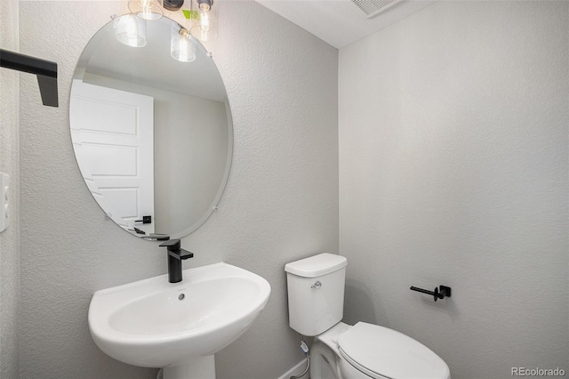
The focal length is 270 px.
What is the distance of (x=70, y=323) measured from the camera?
3.07 ft

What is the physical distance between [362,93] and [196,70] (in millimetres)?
1122

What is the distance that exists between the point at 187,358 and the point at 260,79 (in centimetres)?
132

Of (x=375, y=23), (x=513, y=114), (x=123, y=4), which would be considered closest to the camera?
(x=123, y=4)

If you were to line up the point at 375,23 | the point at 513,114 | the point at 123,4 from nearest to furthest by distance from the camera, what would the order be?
the point at 123,4
the point at 513,114
the point at 375,23

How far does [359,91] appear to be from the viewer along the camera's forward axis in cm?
187

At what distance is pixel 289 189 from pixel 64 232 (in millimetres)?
1071

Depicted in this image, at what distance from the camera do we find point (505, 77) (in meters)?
1.32

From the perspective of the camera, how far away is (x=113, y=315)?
87 cm

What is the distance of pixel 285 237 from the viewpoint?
1624 mm

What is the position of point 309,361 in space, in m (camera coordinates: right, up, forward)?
(0.15, -1.04, 1.63)

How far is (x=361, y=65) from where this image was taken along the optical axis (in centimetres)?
186

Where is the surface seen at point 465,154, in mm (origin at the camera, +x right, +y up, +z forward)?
(959, 186, 1430)

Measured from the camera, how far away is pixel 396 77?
66.6 inches

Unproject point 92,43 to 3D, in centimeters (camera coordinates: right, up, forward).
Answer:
(-70, 53, 98)

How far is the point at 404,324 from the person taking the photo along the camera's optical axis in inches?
65.5

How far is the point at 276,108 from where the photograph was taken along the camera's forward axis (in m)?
1.57

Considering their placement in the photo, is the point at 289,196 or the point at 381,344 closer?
the point at 381,344

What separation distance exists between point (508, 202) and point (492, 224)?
0.42 ft

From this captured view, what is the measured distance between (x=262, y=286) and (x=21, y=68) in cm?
91

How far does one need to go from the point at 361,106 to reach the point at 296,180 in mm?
709

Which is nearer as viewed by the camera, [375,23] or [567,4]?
[567,4]
